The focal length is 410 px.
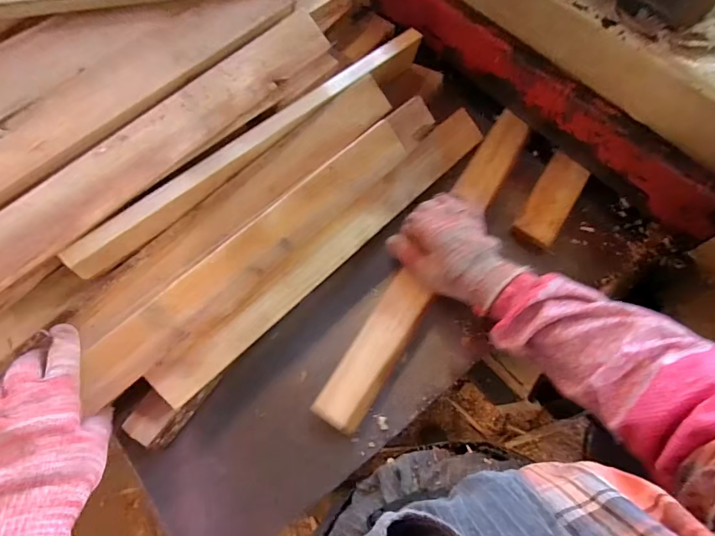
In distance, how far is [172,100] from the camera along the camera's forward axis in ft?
1.31

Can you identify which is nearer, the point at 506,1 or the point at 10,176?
the point at 10,176

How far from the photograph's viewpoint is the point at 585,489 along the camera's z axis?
0.22 metres

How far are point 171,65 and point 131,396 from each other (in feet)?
1.12

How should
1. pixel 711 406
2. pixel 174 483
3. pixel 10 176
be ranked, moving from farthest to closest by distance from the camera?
1. pixel 174 483
2. pixel 10 176
3. pixel 711 406

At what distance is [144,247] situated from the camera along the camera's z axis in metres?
0.42

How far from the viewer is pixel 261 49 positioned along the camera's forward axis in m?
0.43

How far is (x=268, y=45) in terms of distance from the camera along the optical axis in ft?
1.42

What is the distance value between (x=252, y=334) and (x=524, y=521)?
30.5cm

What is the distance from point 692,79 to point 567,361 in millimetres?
276

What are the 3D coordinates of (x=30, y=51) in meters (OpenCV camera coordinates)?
(-0.290, -0.191, 0.367)

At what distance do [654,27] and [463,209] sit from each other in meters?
0.23

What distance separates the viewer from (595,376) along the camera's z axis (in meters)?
0.34

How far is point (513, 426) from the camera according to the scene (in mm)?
1278

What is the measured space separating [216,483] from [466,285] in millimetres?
359

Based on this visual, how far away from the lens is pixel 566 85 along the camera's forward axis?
1.534 ft

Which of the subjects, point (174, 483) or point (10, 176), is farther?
point (174, 483)

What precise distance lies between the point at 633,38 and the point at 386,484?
47.7 centimetres

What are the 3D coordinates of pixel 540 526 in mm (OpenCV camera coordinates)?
(89, 127, 203)

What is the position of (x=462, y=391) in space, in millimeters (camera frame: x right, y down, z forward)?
(316, 371, 1242)

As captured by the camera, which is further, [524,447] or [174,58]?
[524,447]

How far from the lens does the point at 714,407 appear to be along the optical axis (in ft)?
0.86

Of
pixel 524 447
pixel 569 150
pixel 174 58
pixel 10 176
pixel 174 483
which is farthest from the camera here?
pixel 524 447
